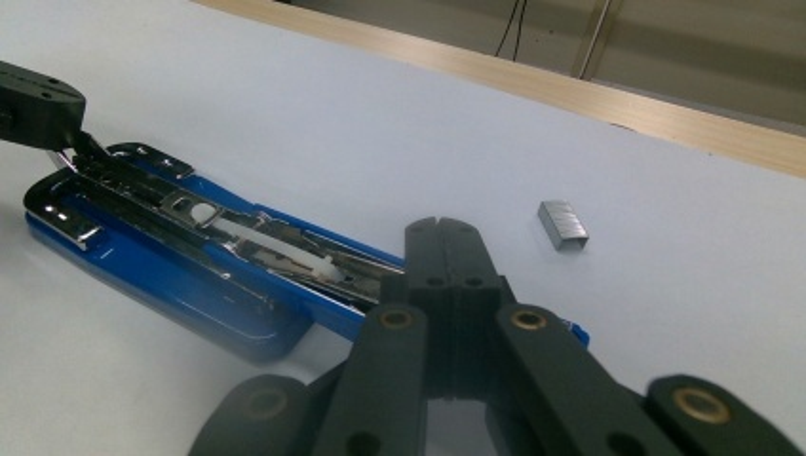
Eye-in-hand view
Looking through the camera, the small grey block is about 18cm away.
